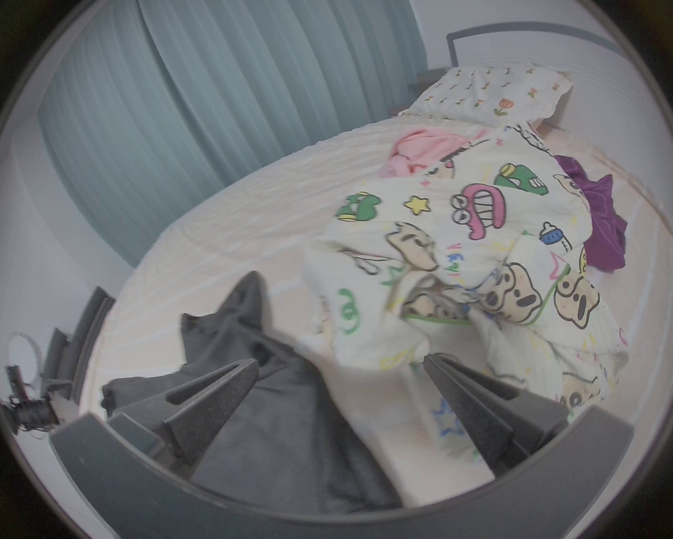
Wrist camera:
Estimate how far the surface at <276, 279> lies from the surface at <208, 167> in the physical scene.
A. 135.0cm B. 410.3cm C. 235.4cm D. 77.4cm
A
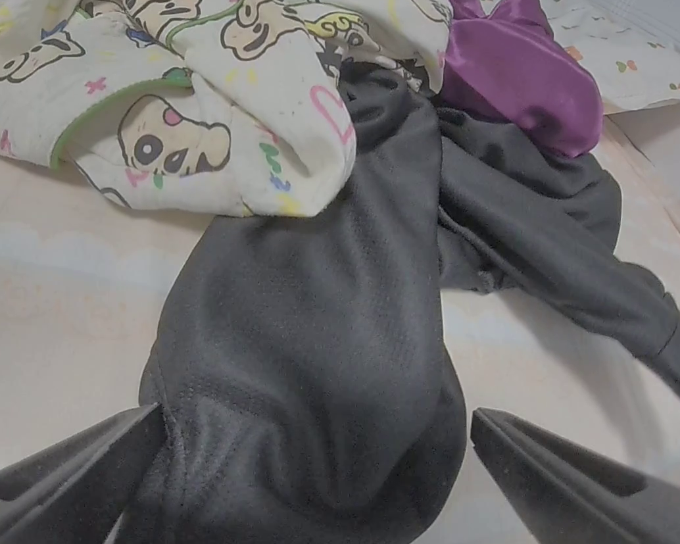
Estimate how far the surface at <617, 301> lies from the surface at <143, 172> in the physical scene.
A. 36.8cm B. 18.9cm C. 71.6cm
B
